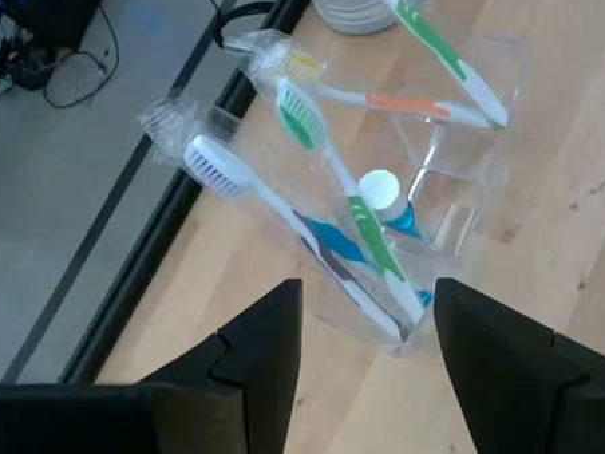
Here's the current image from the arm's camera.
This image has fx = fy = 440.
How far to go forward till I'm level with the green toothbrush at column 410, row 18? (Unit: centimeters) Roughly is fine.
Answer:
17 centimeters
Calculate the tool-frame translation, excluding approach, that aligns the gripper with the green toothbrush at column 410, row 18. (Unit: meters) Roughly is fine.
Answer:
0.04 meters to the right and 0.08 meters up
